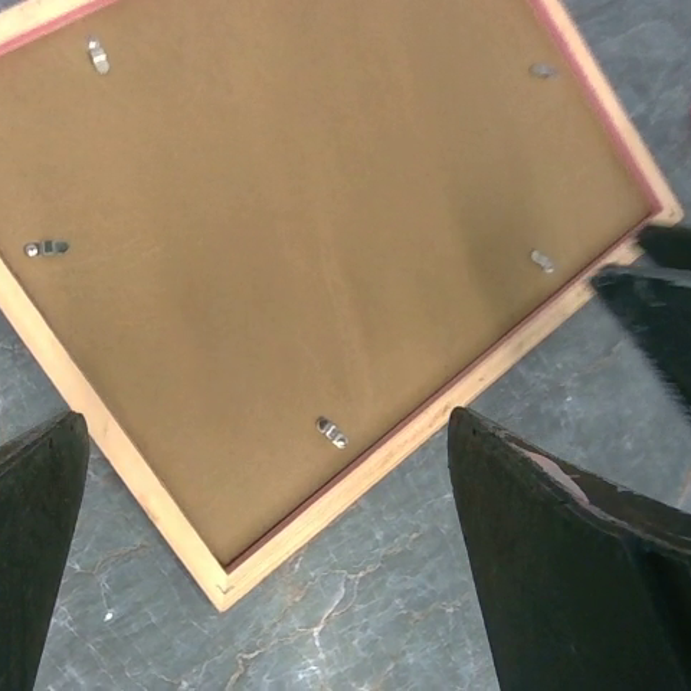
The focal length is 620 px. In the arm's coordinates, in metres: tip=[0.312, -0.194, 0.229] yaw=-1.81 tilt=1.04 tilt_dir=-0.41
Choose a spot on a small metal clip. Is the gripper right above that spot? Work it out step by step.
Small metal clip: at (100, 61)
Spot straight below the gripper: (161, 430)
Gap right in the image ≈ -0.040 m
Gap up in the image ≈ 0.206 m
Image right, in the arm's axes = (cos(yaw), sin(yaw)) = (cos(-1.81), sin(-1.81)) = (-0.237, -0.972)
Image up, in the arm's axes = (-sin(yaw), cos(yaw)) = (0.972, -0.237)
Move = gap right * image right + gap up * image up = -0.040 * (-0.237, -0.972) + 0.206 * (0.972, -0.237) = (0.210, -0.010) m
Target = tip + move = (0.312, -0.194) + (0.210, -0.010) = (0.522, -0.204) m
Distance to move = sqrt(0.210^2 + (-0.010)^2) = 0.210 m
Lined up (within 0.02 m)? 0.210 >= 0.02, so no
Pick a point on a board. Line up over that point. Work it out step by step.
Board: at (303, 173)
Spot straight below the gripper: (161, 430)
Gap right in the image ≈ 0.083 m
Gap up in the image ≈ 0.157 m
Image right, in the arm's axes = (cos(yaw), sin(yaw)) = (cos(-1.81), sin(-1.81)) = (-0.237, -0.972)
Image up, in the arm's axes = (-sin(yaw), cos(yaw)) = (0.972, -0.237)
Move = gap right * image right + gap up * image up = 0.083 * (-0.237, -0.972) + 0.157 * (0.972, -0.237) = (0.133, -0.118) m
Target = tip + move = (0.312, -0.194) + (0.133, -0.118) = (0.445, -0.312) m
Distance to move = sqrt(0.133^2 + (-0.118)^2) = 0.178 m
Lined up to begin with (within 0.02 m)? 0.178 >= 0.02, so no
